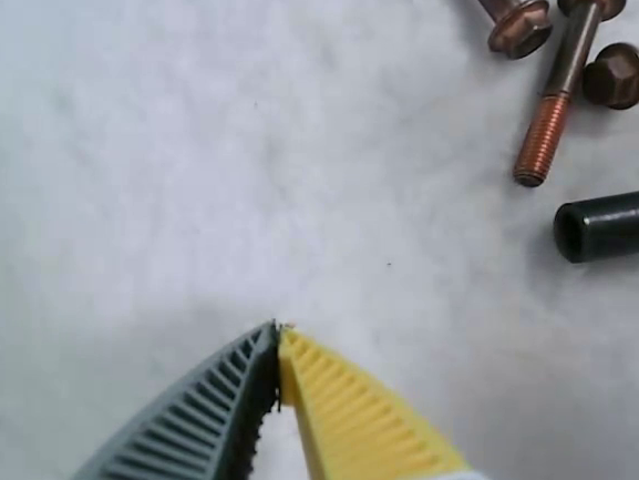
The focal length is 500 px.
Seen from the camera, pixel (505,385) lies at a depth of 147 millimetres.
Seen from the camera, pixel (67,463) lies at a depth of 144 millimetres.
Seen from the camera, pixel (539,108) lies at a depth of 161 millimetres.
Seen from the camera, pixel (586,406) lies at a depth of 145 millimetres.
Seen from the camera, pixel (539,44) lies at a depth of 166 millimetres.
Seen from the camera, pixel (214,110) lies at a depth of 169 millimetres.
